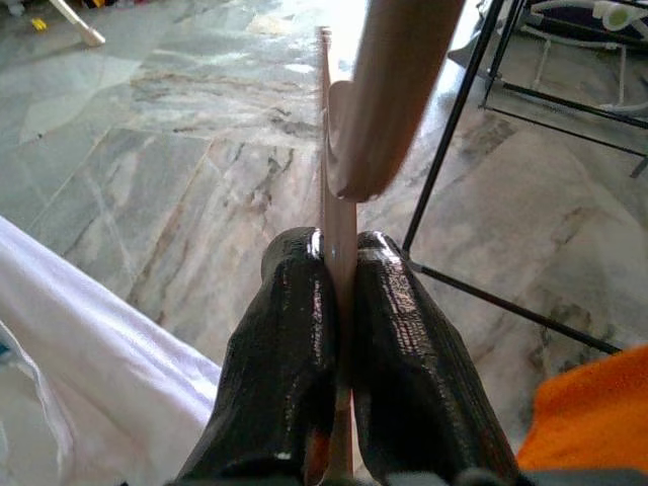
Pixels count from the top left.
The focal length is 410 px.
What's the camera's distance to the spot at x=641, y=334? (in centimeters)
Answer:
about 83.1 centimeters
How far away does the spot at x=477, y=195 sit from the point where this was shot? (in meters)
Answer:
about 1.025 meters
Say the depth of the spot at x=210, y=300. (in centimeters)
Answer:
about 84.7 centimeters
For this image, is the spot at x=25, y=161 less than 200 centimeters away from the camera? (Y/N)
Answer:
Y
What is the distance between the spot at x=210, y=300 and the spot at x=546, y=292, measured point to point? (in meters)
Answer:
about 0.713 meters
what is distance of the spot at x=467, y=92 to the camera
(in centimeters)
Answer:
about 66.9 centimeters
